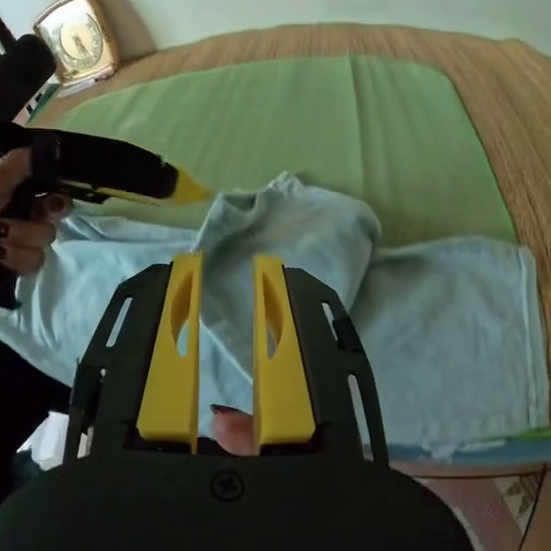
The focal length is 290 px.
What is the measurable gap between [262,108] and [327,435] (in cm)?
58.6

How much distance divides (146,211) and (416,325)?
40.7 cm

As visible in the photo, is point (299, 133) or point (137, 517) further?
point (299, 133)

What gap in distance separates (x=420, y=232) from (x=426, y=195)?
2.55 inches

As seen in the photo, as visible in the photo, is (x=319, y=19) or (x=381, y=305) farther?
(x=319, y=19)

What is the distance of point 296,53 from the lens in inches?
25.12

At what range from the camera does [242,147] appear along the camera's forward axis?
0.47m

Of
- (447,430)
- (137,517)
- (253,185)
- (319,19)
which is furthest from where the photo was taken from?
(319,19)

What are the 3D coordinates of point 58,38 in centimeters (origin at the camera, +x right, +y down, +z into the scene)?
(-91.8, -107.3, 74.9)

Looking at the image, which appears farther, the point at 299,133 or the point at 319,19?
the point at 319,19

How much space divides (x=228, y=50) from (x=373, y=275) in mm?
844

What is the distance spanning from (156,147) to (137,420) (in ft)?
1.87

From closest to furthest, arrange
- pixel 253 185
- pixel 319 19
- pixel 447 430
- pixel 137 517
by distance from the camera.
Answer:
pixel 137 517 < pixel 447 430 < pixel 253 185 < pixel 319 19

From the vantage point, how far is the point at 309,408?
0.07 metres

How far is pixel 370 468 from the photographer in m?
0.05

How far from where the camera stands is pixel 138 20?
0.76 meters

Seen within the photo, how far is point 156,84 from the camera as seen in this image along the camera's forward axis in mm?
667

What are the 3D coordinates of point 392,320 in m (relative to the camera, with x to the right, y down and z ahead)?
(0.125, 0.047, 0.293)

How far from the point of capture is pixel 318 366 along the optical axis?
78 millimetres

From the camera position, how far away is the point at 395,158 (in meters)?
0.41

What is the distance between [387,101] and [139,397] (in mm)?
608

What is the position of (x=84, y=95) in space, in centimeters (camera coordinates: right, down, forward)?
(-72.4, -71.3, 81.4)

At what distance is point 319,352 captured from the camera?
0.269ft
